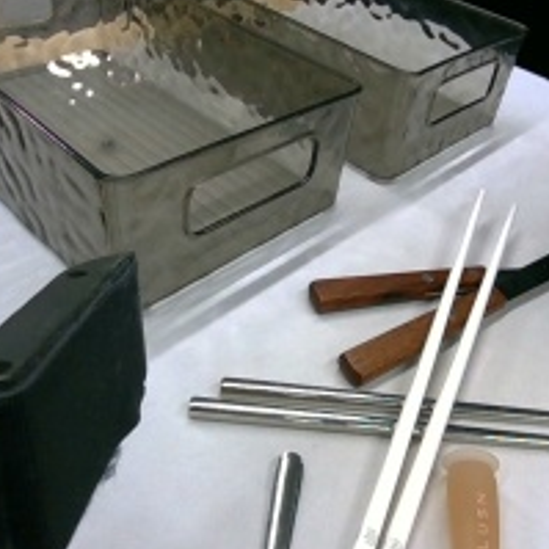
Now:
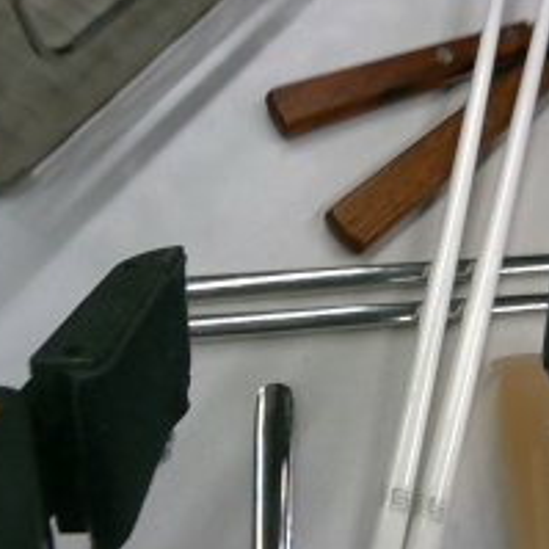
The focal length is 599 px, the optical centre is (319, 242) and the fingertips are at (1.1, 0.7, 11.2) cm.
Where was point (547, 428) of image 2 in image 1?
[476, 498]
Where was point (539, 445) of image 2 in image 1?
[470, 510]
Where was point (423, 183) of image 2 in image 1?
[407, 347]
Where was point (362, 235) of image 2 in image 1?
[362, 371]
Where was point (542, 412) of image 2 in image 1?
[473, 486]
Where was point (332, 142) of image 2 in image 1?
[348, 319]
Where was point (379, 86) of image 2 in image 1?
[382, 289]
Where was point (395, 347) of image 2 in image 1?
[377, 447]
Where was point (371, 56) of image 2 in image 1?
[379, 272]
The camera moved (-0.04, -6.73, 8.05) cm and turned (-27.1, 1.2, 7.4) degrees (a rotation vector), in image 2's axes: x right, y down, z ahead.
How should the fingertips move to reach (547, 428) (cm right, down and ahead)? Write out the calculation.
In image 1: (476, 498)
Lens distortion: small
Without the rotation = (476, 498) rotated by (27.1, -1.2, -7.4) degrees = (463, 181)
Disparity in y = 181 - 428 = -247 px
Pixels from centre = 181 - 242 = -61 px
Depth = (focal length · move down - pixels from centre · move ahead) / disparity = (599 · (-6.73) - (-61) · 8.05) / (-247) = (-4031.27 - (-491.05)) / (-247) = -3540.22 / (-247) = 14.3 cm
Right of the camera = (x - centre x) · depth / focal length = (547 - 319) · 14.3 / 599 = 5.4 cm
Down from the camera = (y - centre y) · depth / focal length = (428 - 242) · 14.3 / 599 = 4.4 cm
Offset = (right, down, depth) - fingertips = (5.4, 4.4, 14.3) - (1.1, 0.7, 11.2) = (4.3, 3.7, 3.1) cm
Would closing now pinch that exact spot? no
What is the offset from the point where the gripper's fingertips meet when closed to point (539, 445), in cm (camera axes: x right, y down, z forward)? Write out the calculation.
In image 1: (470, 510)
Lens distortion: small
Without the rotation = (470, 510) rotated by (27.1, -1.2, -7.4) degrees = (458, 192)
Disparity in y = 192 - 445 = -253 px
Pixels from centre = 192 - 242 = -50 px
Depth = (focal length · move down - pixels from centre · move ahead) / disparity = (599 · (-6.73) - (-50) · 8.05) / (-253) = (-4031.27 - (-402.5)) / (-253) = -3628.77 / (-253) = 14.3 cm
Right of the camera = (x - centre x) · depth / focal length = (539 - 319) · 14.3 / 599 = 5.3 cm
Down from the camera = (y - centre y) · depth / focal length = (445 - 242) · 14.3 / 599 = 4.8 cm
Offset = (right, down, depth) - fingertips = (5.3, 4.8, 14.3) - (1.1, 0.7, 11.2) = (4.2, 4.1, 3.1) cm
Would closing now pinch that exact spot? no
